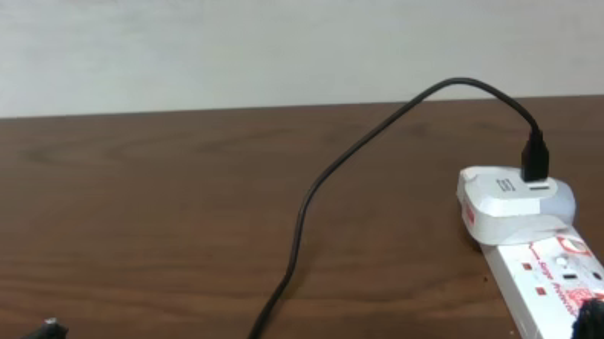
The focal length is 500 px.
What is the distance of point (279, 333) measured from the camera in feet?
1.029

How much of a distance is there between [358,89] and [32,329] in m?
0.434

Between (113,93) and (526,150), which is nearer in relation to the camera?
(526,150)

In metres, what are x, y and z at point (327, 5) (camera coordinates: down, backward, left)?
(-0.186, -0.567, -0.030)

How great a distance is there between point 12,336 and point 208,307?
129 millimetres

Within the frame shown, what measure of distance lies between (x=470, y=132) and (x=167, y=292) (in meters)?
0.361

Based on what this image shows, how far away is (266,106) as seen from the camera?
0.632m

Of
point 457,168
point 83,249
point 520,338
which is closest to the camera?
point 520,338

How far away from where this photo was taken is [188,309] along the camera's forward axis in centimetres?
33.7

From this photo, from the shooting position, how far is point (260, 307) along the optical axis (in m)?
0.335

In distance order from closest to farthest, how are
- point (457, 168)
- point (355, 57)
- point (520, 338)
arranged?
1. point (520, 338)
2. point (457, 168)
3. point (355, 57)

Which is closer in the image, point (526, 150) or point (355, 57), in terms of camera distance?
point (526, 150)

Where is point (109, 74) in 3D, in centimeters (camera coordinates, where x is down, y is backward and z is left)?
(-11.8, -61.6, 23.8)

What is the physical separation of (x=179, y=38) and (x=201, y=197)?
23.1 cm

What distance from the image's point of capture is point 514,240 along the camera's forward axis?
32.9cm

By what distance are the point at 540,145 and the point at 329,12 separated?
0.318m

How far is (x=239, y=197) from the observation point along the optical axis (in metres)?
0.454

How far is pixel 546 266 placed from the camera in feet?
1.029

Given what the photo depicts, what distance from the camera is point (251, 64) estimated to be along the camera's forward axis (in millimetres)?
605

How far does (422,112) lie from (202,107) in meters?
0.274

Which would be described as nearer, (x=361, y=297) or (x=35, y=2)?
(x=361, y=297)

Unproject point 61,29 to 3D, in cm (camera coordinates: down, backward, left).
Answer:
(-16.6, -59.0, 28.4)

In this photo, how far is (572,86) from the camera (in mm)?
606
